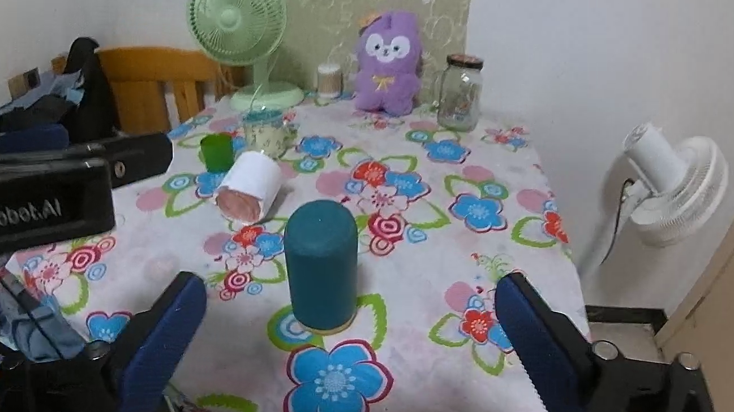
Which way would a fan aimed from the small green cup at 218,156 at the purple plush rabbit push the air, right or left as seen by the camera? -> right
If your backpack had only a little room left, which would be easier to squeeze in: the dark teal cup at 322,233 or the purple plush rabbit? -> the dark teal cup
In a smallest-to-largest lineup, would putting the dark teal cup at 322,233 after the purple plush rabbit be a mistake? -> yes
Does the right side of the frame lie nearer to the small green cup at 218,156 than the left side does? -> no
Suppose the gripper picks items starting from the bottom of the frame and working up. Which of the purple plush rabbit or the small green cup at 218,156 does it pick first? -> the small green cup
